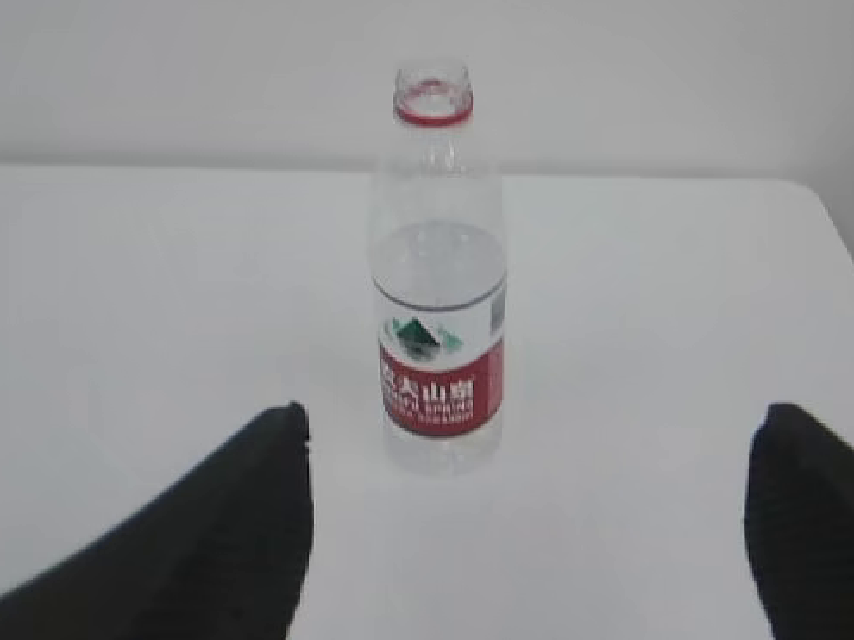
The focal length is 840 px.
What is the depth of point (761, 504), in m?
0.112
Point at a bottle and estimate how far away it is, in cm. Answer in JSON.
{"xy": [435, 221], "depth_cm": 34.6}
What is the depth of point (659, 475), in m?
0.439
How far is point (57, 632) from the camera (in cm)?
6.8
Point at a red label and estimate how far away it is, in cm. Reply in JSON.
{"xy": [447, 402], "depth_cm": 40.1}
